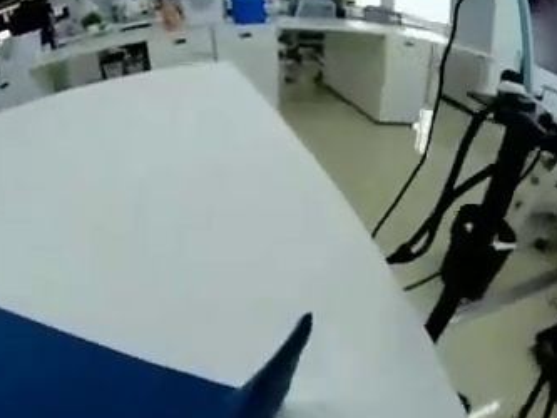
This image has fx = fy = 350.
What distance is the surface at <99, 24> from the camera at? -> 408.8 cm.
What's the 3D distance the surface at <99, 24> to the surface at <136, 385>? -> 534.3 cm.
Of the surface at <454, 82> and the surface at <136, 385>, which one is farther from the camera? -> The surface at <454, 82>.
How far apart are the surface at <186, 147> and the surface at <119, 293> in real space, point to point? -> 24.6 cm.
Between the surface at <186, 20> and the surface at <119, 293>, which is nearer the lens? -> The surface at <119, 293>.
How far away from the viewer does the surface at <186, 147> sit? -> 43.8 cm.
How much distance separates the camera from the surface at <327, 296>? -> 24.2 cm.
